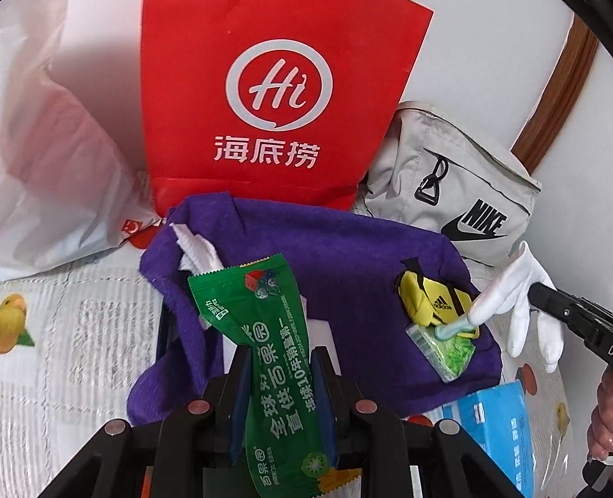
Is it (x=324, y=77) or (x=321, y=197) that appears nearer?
(x=324, y=77)

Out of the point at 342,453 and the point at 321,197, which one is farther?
the point at 321,197

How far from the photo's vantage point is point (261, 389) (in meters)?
0.11

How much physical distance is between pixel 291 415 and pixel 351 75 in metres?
0.24

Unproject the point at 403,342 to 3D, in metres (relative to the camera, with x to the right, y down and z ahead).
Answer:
(0.101, 0.092, 0.258)

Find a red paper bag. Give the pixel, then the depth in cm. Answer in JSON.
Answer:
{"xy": [267, 92], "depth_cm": 19.9}

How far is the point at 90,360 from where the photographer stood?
0.16 m

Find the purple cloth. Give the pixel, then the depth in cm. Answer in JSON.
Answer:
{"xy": [353, 259], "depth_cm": 31.1}

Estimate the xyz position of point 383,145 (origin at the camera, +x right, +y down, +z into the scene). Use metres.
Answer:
(0.101, -0.136, 0.337)

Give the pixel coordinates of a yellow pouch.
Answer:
[430, 302]

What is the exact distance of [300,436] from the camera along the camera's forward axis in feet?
0.31

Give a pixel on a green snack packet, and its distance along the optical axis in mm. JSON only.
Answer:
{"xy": [272, 363], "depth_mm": 114}

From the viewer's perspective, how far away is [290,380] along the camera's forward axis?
0.11 metres

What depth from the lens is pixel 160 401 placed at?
137 millimetres

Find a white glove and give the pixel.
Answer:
(521, 295)

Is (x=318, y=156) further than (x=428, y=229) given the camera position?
No

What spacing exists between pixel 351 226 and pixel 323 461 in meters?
0.26

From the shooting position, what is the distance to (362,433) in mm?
67

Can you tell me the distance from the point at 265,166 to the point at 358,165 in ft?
0.31

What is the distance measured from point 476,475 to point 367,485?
30 mm

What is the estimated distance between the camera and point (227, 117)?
210mm

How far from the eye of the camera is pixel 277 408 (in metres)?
0.10

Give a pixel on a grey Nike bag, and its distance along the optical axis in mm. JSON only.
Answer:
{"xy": [453, 187], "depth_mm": 321}
